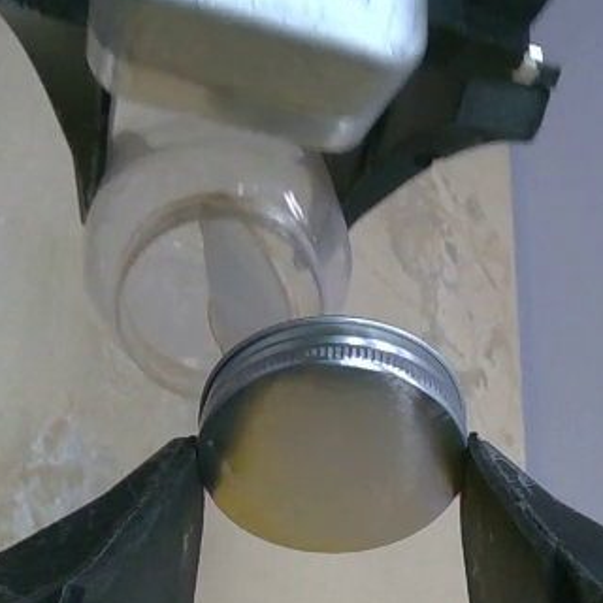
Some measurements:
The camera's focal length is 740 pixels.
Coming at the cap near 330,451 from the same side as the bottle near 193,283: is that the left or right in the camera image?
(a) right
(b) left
(b)

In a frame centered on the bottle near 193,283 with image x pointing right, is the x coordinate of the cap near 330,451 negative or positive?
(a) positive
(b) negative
(a)

